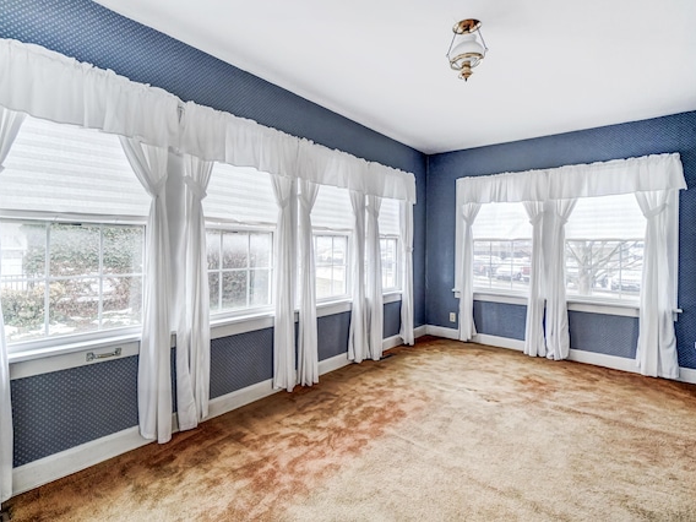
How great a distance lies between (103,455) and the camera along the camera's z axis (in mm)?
2239

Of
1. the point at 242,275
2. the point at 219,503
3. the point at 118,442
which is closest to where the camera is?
the point at 219,503

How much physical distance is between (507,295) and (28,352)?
4781 millimetres

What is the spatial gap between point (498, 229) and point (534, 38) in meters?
2.79

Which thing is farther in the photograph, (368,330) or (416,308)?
(416,308)

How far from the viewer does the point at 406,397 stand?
10.9ft

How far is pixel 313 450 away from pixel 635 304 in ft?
12.4

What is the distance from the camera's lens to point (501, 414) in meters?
3.01

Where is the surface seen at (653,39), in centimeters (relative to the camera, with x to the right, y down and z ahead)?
(202, -146, 258)

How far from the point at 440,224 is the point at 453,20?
336cm

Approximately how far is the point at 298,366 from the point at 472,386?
5.38ft

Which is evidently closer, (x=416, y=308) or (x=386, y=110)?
(x=386, y=110)

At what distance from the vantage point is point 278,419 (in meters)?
2.82

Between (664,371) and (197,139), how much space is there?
482 centimetres

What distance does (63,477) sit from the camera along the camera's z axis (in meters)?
2.06

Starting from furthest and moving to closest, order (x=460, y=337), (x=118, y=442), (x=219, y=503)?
(x=460, y=337), (x=118, y=442), (x=219, y=503)

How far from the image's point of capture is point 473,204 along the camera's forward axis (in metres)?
5.15

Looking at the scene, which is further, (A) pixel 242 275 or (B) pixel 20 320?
(A) pixel 242 275

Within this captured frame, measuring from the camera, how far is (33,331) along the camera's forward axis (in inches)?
80.3

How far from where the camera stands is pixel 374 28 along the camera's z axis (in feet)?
8.08

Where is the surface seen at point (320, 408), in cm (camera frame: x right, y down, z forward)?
(-22, 118, 304)

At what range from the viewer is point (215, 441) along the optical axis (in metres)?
2.48

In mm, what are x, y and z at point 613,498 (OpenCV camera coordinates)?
(1384, 1239, 2031)
